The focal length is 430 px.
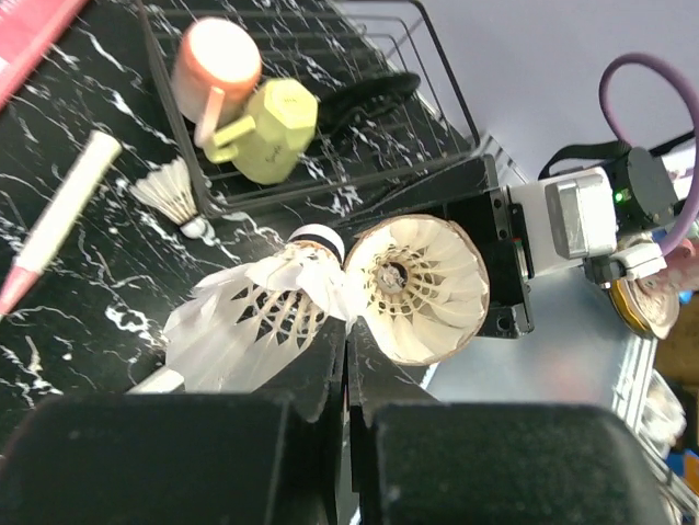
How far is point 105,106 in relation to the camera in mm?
488

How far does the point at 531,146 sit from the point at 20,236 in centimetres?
77.6

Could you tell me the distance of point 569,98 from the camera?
2.242 ft

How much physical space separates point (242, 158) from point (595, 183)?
0.39 m

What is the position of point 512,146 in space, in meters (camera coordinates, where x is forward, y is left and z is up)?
(0.801, -0.306, 0.219)

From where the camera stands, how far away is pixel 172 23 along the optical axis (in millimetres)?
555

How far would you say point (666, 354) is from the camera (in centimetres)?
225.5

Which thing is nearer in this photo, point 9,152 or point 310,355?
point 310,355

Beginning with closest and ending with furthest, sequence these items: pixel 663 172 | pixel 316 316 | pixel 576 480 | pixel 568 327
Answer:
1. pixel 576 480
2. pixel 316 316
3. pixel 663 172
4. pixel 568 327

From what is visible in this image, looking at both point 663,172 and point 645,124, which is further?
point 645,124

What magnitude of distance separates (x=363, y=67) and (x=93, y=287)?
51.8 cm

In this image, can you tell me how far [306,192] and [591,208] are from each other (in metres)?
0.41

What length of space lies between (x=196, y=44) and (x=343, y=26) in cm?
34.5

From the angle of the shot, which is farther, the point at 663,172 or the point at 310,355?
the point at 663,172

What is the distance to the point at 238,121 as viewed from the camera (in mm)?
452

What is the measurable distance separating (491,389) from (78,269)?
577 millimetres

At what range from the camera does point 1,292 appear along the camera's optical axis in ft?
1.31

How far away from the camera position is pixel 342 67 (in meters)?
0.68

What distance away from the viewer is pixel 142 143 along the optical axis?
0.50 m

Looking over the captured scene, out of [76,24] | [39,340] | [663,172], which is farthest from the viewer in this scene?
[76,24]

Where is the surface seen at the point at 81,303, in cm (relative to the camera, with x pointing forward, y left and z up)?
(42.8, 27.1, -4.1)

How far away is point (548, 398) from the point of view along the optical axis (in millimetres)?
712

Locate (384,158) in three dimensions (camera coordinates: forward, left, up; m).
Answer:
(0.670, -0.054, 0.163)
